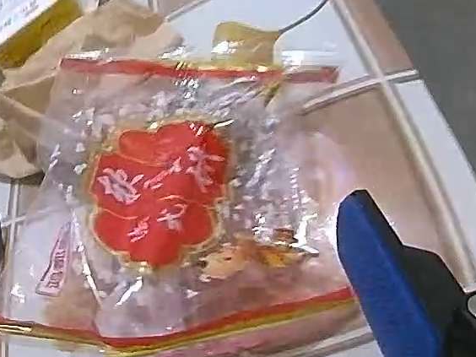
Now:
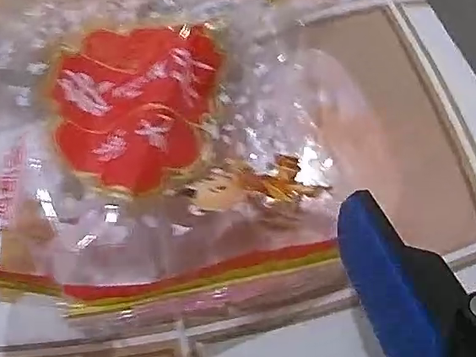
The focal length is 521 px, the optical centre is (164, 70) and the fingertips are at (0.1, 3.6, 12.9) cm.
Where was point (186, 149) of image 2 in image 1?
[200, 229]
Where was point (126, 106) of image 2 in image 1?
[151, 196]
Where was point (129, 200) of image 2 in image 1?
[151, 273]
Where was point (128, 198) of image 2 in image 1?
[150, 272]
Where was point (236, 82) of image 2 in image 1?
[245, 167]
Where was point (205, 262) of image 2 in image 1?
[220, 315]
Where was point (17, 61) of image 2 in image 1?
[64, 162]
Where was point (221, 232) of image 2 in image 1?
[233, 291]
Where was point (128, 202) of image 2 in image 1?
[150, 274]
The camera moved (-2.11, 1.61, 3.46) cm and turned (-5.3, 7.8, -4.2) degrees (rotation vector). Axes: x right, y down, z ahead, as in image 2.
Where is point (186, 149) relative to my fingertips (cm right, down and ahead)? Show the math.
Same point in image 1: (200, 229)
Lens distortion: small
With the camera's turn undone = (200, 229) rotated by (5.3, -7.8, 4.2) degrees = (119, 177)
Parallax in x = 119 - 186 = -67 px
Pixels from centre = 119 - 164 = -45 px
Depth = (focal length · move right - pixels from centre · move ahead) / parallax = (521 · (-2.11) - (-45) · 3.46) / (-67) = (-1099.31 - (-155.7)) / (-67) = -943.61 / (-67) = 14.1 cm
Right of the camera = (x - centre x) · depth / focal length = (186 - 164) · 14.1 / 521 = 0.6 cm
Down from the camera = (y - centre y) · depth / focal length = (149 - 70) · 14.1 / 521 = 2.1 cm
Offset = (right, down, depth) - fingertips = (0.6, 2.1, 14.1) - (0.1, 3.6, 12.9) = (0.5, -1.5, 1.2) cm
Between the fingers? no
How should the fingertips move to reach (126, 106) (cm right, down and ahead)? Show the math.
Same point in image 1: (151, 196)
Lens distortion: small
With the camera's turn undone = (151, 196) rotated by (5.3, -7.8, 4.2) degrees = (73, 143)
Parallax in x = 73 - 126 = -53 px
Pixels from centre = 73 - 164 = -91 px
Depth = (focal length · move right - pixels from centre · move ahead) / parallax = (521 · (-2.11) - (-91) · 3.46) / (-53) = (-1099.31 - (-314.86)) / (-53) = -784.45 / (-53) = 14.8 cm
Right of the camera = (x - centre x) · depth / focal length = (126 - 164) · 14.8 / 521 = -1.1 cm
Down from the camera = (y - centre y) · depth / focal length = (106 - 70) · 14.8 / 521 = 1.0 cm
Offset = (right, down, depth) - fingertips = (-1.1, 1.0, 14.8) - (0.1, 3.6, 12.9) = (-1.2, -2.6, 1.9) cm
Between the fingers? no
